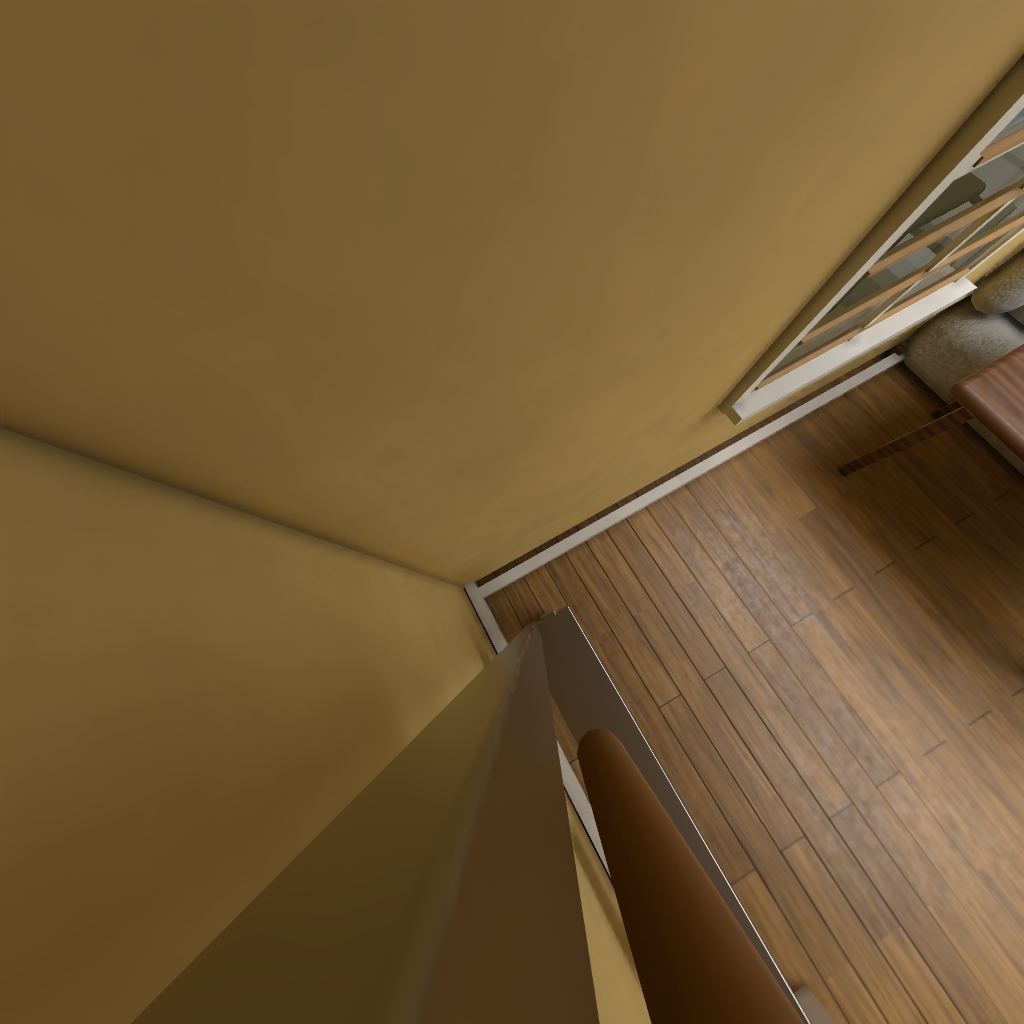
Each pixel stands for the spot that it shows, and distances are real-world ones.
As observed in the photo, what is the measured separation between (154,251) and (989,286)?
3.168 m

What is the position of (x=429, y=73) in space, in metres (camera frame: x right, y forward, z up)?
(-0.055, 0.241, 0.291)

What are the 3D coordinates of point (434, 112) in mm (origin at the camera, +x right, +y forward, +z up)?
(-55, 259, 285)

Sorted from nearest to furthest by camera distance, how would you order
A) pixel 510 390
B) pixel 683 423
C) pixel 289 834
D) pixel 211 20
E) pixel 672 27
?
pixel 211 20, pixel 672 27, pixel 289 834, pixel 510 390, pixel 683 423

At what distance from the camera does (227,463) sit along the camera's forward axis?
1.446ft

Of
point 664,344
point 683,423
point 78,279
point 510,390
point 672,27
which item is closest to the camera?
point 78,279

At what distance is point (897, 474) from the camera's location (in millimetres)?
2129

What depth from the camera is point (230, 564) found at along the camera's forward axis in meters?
0.455

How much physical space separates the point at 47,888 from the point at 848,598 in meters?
2.738

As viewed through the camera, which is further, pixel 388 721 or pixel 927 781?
pixel 927 781

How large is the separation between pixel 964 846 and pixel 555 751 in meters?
2.873

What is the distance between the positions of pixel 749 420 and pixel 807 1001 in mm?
2609

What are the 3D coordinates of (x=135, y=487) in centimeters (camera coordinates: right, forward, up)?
(-39.7, 38.3, 2.6)

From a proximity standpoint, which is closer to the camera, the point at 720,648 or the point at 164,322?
the point at 164,322

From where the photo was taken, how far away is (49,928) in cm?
19.2

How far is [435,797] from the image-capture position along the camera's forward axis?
0.074m

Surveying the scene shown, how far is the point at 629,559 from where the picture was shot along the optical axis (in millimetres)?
2101

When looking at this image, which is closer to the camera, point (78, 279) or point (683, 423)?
point (78, 279)

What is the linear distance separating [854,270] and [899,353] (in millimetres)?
2189

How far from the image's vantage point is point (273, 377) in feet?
1.226

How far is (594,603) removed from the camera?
6.720 ft

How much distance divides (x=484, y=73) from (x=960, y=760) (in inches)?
119.03

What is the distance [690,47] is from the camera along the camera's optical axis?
0.304 meters
